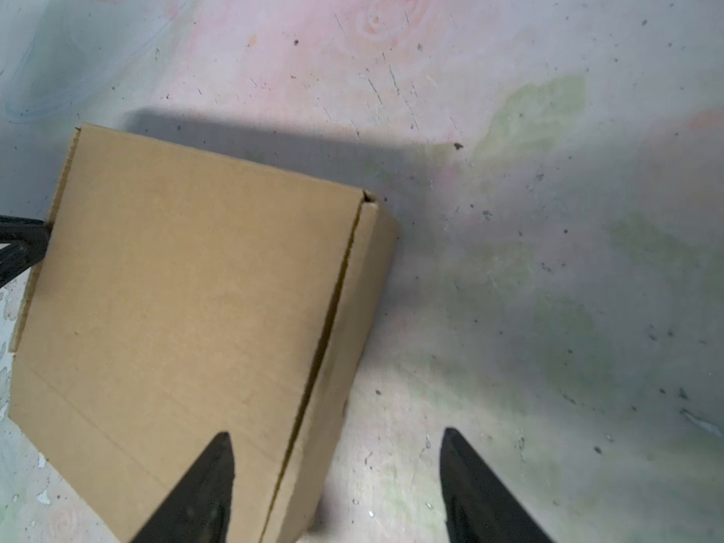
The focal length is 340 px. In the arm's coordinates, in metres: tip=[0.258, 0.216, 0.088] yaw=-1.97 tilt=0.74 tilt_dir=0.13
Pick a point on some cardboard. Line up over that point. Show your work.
Cardboard: at (203, 293)
Going straight down, the gripper lands at: (396, 390)
Error right in the image ≈ -0.077 m
Error up in the image ≈ 0.042 m
Image right, in the arm's axes = (cos(yaw), sin(yaw)) = (cos(-1.97), sin(-1.97)) = (-0.389, -0.921)
Image up, in the arm's axes = (-sin(yaw), cos(yaw)) = (0.921, -0.389)
Move = error right × image right + error up × image up = -0.077 × (-0.389, -0.921) + 0.042 × (0.921, -0.389) = (0.069, 0.055) m
New position = tip + move = (0.258, 0.216) + (0.069, 0.055) = (0.327, 0.271) m
Distance to move = √(0.069² + 0.055²) = 0.088 m
Lined up already (within 0.02 m)? 0.088 ≥ 0.02, so no
